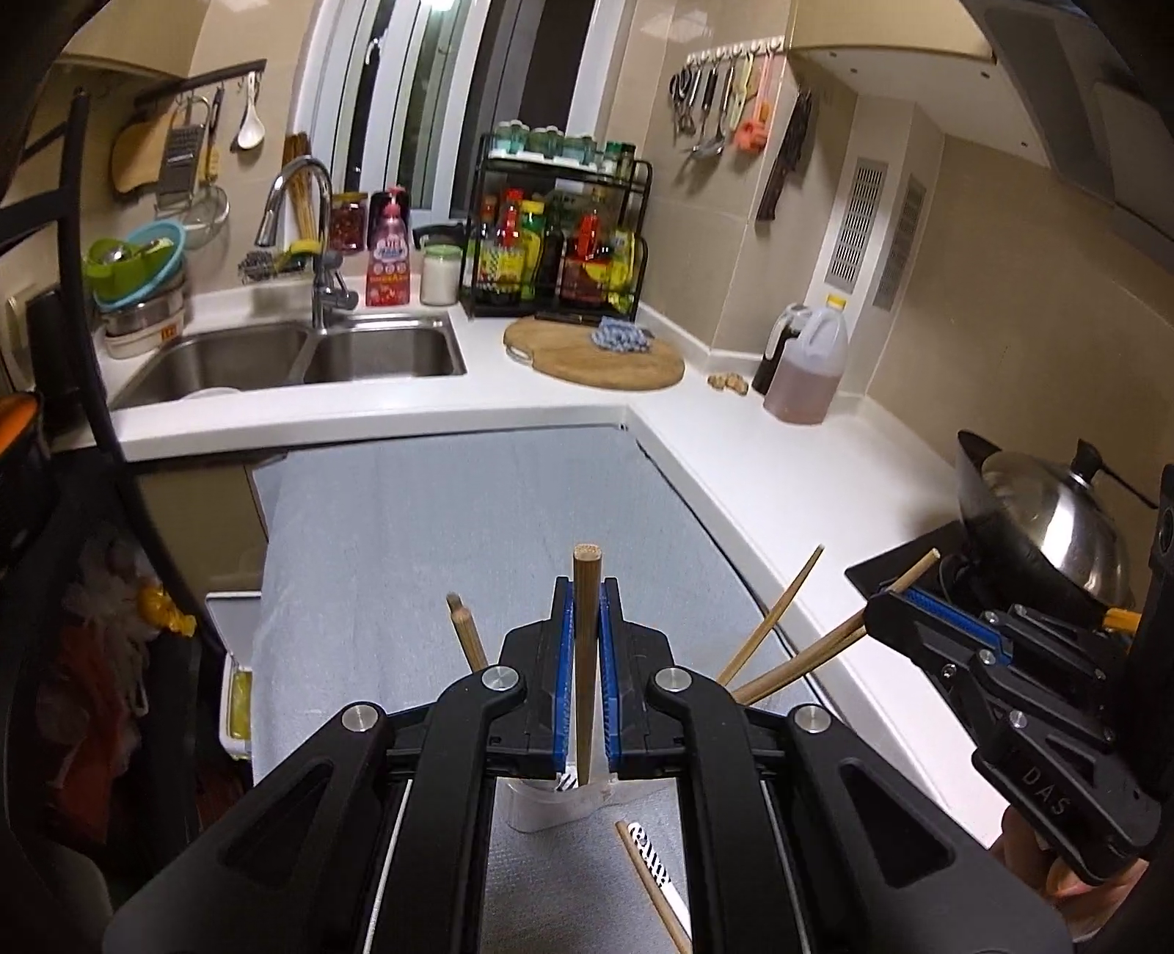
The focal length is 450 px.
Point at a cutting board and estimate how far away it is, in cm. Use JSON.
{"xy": [560, 349], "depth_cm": 79.2}
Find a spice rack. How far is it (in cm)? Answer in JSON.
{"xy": [486, 296], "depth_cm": 91.7}
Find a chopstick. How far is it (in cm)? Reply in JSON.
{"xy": [850, 630], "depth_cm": 13.4}
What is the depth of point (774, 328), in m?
0.768
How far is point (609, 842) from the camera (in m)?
0.248
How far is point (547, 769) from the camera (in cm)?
6.4
